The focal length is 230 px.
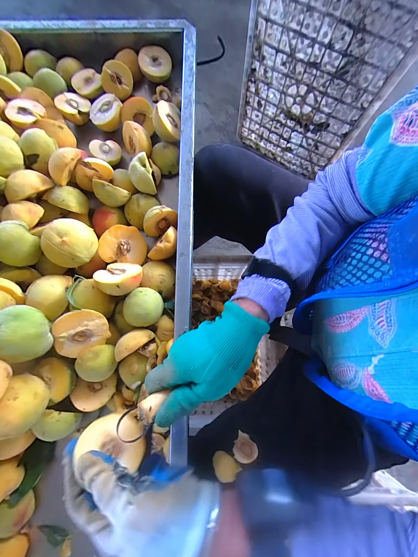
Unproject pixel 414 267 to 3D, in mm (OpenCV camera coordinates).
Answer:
(142, -8, 157)

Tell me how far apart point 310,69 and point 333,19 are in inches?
3.77

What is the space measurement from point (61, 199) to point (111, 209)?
0.223 ft

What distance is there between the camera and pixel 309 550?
192 millimetres

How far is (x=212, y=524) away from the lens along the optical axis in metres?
0.188

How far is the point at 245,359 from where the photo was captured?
0.723ft

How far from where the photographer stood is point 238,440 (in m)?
0.319

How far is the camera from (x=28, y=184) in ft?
1.024

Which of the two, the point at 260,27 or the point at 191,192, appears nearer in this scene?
the point at 191,192

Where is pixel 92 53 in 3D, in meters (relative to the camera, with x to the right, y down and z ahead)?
(-0.231, -0.448, 0.454)

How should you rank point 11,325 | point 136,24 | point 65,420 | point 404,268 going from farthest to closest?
1. point 136,24
2. point 65,420
3. point 11,325
4. point 404,268

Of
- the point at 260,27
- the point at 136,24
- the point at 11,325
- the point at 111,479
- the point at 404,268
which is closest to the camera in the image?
the point at 404,268

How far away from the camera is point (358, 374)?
8.72 inches

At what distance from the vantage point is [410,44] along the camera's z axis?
16.54 inches

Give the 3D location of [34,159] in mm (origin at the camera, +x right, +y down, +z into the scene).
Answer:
(-265, -180, 346)

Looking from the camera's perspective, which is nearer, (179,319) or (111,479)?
(111,479)

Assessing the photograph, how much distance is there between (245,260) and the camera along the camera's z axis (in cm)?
51.3

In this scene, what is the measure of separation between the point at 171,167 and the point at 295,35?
0.439 meters

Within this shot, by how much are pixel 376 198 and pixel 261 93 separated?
0.631 m

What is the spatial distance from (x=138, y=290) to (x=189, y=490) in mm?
225

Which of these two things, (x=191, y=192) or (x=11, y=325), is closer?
(x=11, y=325)

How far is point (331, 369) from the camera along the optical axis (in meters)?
0.257

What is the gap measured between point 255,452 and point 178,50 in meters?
0.684
